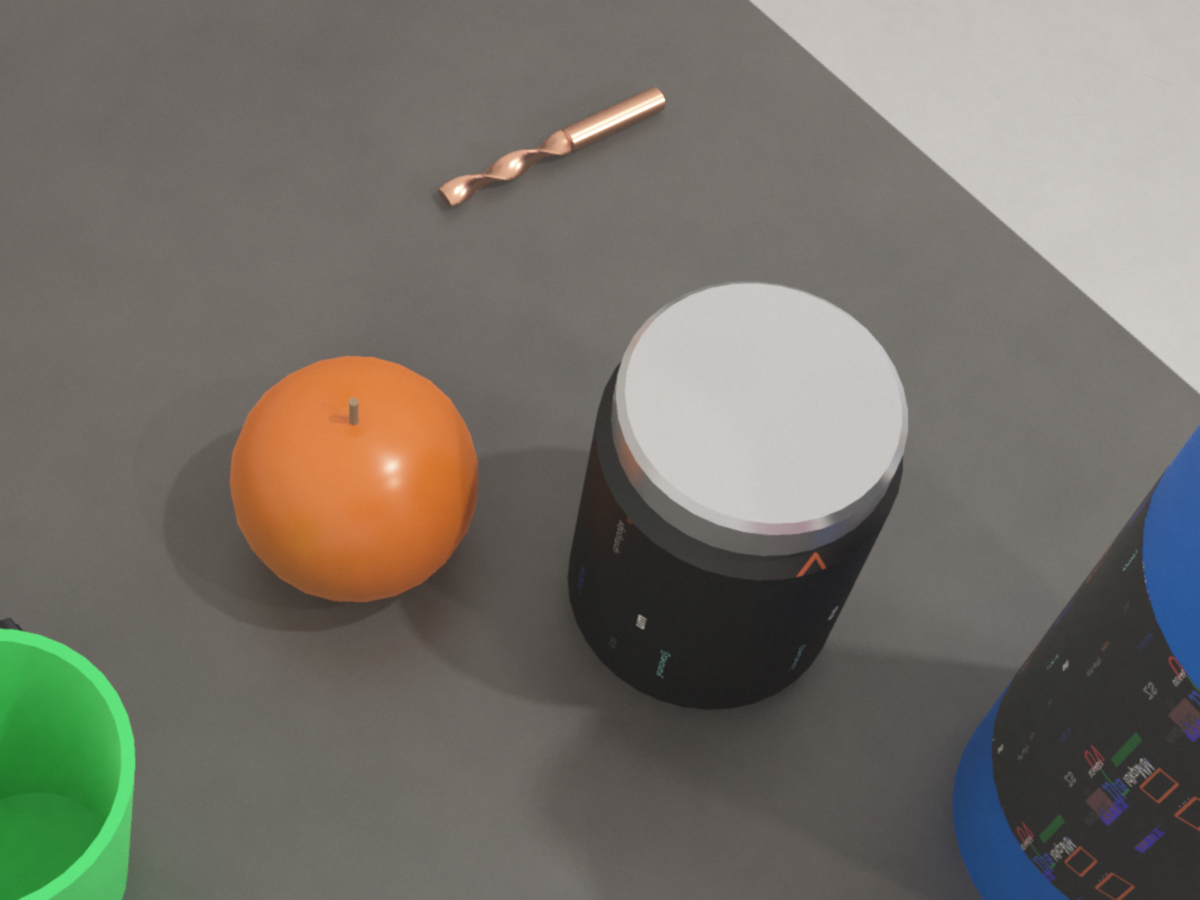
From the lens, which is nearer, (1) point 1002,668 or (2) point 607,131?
(1) point 1002,668

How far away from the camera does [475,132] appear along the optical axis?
638 millimetres

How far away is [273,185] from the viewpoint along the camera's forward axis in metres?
0.62

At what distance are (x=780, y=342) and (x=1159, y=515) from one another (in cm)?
11.3

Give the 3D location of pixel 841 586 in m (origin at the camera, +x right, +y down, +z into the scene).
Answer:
(0.062, 0.035, 0.490)

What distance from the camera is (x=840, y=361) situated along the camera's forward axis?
1.555ft

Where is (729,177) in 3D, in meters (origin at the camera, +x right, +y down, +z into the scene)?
(0.043, -0.091, 0.639)

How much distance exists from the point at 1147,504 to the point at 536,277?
252 millimetres

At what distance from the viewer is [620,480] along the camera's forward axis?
1.546 ft

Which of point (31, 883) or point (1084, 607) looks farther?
point (31, 883)

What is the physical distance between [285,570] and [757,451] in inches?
5.49

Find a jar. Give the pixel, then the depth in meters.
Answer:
(733, 492), 0.453 meters

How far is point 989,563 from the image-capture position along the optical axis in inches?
22.67

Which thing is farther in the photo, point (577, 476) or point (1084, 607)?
point (577, 476)

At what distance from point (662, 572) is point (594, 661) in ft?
0.26

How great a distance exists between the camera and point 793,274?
62.2cm

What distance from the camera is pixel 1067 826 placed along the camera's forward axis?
1.519 feet

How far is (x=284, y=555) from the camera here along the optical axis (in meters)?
0.51
